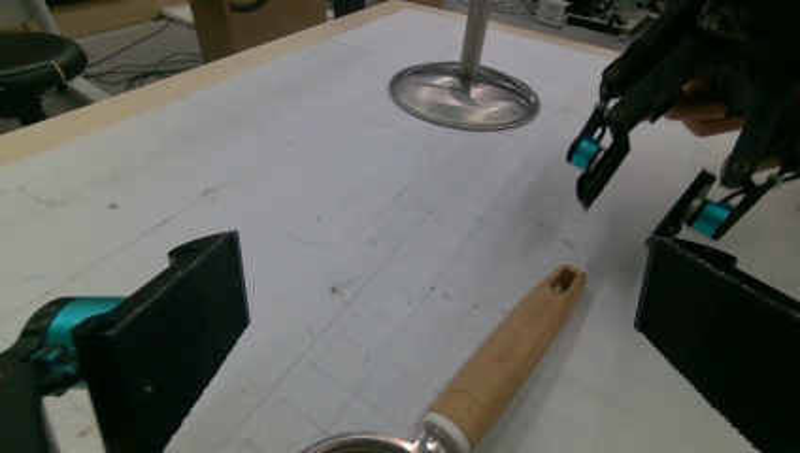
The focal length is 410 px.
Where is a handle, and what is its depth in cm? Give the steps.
Position in the image: (470, 404)
Endpoints: (487, 340), (529, 372)
Apparent span = √((529 - 487)² + (372 - 340)²) = 53 px
True span ≈ 2.2 cm
Distance = focal length × true span / apparent span = 410 × 2.2 / 53 = 17.0 cm
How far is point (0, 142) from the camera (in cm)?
29.0
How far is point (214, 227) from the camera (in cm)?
24.3
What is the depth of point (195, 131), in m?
0.319
